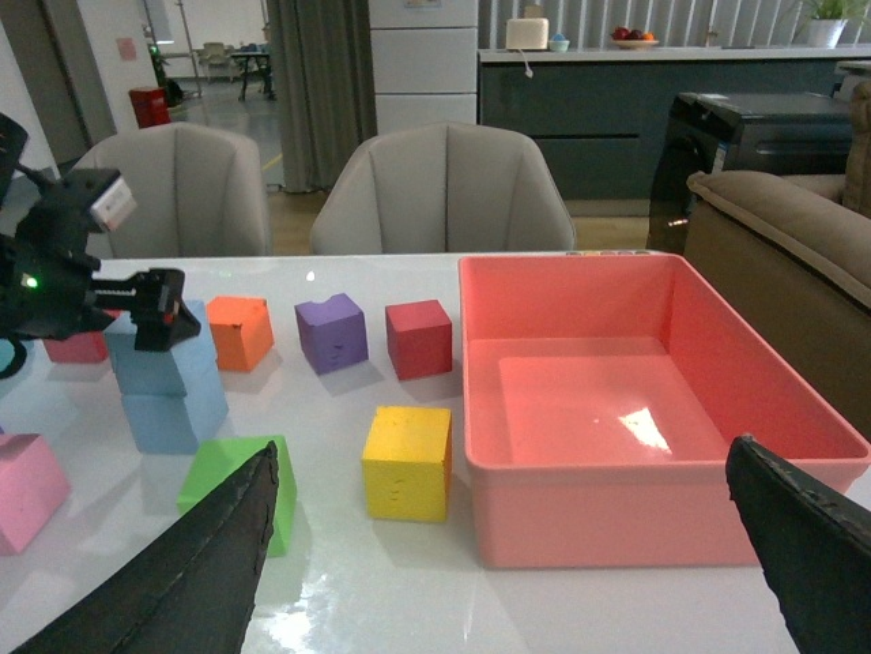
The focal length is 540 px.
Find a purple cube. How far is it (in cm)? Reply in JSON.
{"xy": [331, 326], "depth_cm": 56.9}
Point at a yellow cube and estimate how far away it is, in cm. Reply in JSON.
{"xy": [406, 453], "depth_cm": 39.0}
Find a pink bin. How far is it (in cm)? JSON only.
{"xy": [615, 380], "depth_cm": 56.8}
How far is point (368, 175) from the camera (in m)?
1.049
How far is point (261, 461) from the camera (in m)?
0.093
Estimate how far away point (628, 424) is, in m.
0.508
